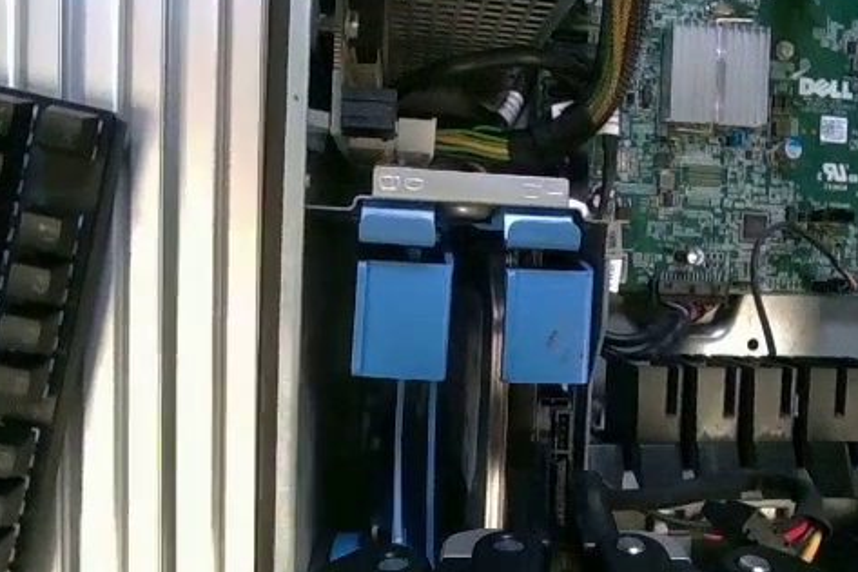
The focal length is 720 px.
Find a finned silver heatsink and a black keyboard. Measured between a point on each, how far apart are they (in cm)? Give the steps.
Finned silver heatsink: at (715, 75), depth ≈ 30.1 cm
Black keyboard: at (19, 167), depth ≈ 26.4 cm
Offset in the image plane ≈ 27.5 cm
Depth offset = 30.1 - 26.4 = 3.7 cm
Distance = √(offset in the image plane² + depth offset²) = √(27.5² + 3.7²) = 27.7 cm
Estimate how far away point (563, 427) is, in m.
0.17
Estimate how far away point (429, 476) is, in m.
0.20
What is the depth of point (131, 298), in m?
0.30
